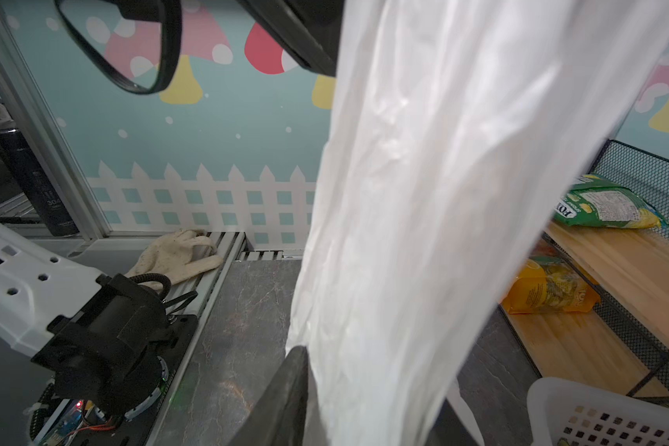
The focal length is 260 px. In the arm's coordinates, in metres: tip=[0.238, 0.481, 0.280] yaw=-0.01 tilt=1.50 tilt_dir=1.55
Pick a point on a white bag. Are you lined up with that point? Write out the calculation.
White bag: at (486, 84)
Where the gripper would land if it went straight down: (351, 364)
Gap right in the image ≈ 0.015 m
Gap up in the image ≈ -0.012 m, ignoring height (the point only appears above the landing spot because of the viewpoint)
Image right, in the arm's axes = (cos(yaw), sin(yaw)) = (cos(-0.01), sin(-0.01)) = (1.000, -0.010)
Image up, in the arm's axes = (-sin(yaw), cos(yaw)) = (0.010, 1.000)
Move = gap right × image right + gap up × image up = 0.015 × (1.000, -0.010) + (-0.012) × (0.010, 1.000) = (0.015, -0.012) m
Target = tip + move = (0.238, 0.481) + (0.015, -0.012) = (0.253, 0.469) m
Length of the move = √(0.015² + (-0.012)²) = 0.019 m
Lined up (within 0.02 m)? 0.019 < 0.02, so yes
